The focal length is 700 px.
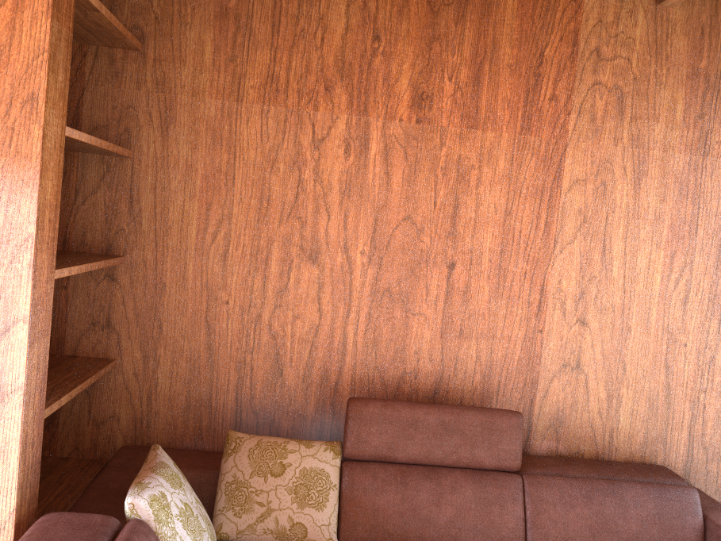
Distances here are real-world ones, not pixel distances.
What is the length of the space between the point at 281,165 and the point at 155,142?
1.51 feet

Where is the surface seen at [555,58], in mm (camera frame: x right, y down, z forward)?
(726, -790, 2610)

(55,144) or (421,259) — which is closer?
(55,144)

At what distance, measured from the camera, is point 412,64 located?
2.58 meters

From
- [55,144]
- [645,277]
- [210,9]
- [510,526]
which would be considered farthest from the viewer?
[645,277]

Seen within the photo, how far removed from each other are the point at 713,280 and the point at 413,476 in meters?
1.40

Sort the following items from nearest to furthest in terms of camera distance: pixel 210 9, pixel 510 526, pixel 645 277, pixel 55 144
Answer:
pixel 55 144, pixel 510 526, pixel 210 9, pixel 645 277

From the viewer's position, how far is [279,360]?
262 centimetres

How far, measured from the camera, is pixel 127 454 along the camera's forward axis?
2482 millimetres

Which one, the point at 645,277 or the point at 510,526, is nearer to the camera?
the point at 510,526

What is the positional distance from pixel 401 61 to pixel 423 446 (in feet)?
4.54

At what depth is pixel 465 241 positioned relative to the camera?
2636mm

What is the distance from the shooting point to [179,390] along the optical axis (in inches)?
103

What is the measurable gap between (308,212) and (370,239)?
25cm

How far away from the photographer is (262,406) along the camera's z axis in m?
2.63

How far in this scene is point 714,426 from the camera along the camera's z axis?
2756 mm

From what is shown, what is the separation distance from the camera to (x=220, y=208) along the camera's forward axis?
257cm

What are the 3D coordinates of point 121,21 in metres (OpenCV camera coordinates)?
(-0.84, -0.88, 2.50)

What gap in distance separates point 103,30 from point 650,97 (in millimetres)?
1956

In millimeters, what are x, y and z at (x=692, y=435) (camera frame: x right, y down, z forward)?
(1309, 648, 2753)

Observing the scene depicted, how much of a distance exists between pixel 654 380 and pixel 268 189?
166cm

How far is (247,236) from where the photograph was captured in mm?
2581
